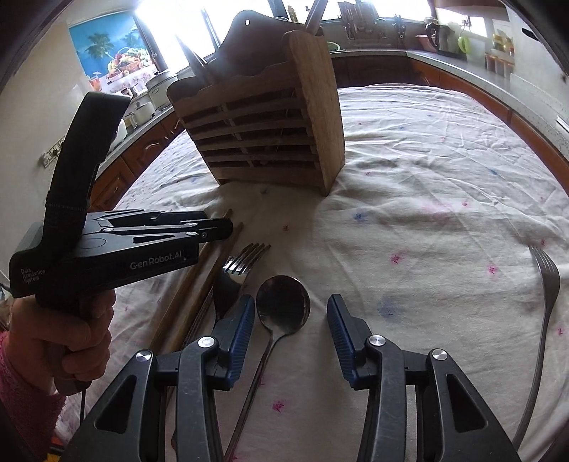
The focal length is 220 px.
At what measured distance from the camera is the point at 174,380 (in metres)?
0.06

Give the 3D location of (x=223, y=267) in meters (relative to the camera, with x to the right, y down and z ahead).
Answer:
(-0.051, 0.018, 0.165)

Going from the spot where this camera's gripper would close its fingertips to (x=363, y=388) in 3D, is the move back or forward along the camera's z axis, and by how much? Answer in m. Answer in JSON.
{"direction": "back", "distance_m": 0.063}

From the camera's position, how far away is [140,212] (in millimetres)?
159

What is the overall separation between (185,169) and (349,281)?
12.47 inches

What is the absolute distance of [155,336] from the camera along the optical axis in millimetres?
140

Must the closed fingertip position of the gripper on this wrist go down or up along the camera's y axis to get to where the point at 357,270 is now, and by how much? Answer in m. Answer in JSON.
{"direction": "up", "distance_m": 0.020}

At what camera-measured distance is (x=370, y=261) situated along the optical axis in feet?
0.45

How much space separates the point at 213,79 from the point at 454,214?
218 millimetres

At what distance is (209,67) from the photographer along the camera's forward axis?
0.400ft

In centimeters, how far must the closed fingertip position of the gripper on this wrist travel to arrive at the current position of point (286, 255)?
4.0

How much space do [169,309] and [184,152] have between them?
36.1cm

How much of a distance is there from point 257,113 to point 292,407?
0.20m

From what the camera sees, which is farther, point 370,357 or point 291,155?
point 291,155

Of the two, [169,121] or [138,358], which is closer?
[138,358]

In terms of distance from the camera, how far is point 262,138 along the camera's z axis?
167 millimetres

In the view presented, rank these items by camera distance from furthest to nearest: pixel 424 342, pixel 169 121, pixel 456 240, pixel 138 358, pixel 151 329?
1. pixel 169 121
2. pixel 151 329
3. pixel 456 240
4. pixel 424 342
5. pixel 138 358

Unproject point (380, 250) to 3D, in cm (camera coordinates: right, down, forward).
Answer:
(6.2, 0.4, 13.9)

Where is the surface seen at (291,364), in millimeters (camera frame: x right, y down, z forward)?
(1, 67, 109)

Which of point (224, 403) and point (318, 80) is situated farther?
point (318, 80)

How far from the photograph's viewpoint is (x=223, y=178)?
0.781 ft

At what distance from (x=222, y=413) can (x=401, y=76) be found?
56.25 inches

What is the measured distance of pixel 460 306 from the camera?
0.319ft

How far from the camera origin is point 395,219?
0.490ft

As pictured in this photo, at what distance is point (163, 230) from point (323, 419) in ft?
0.46

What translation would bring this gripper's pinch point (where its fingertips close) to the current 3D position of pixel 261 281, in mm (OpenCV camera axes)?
(-20, -11, 20)

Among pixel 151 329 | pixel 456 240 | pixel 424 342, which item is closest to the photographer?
pixel 424 342
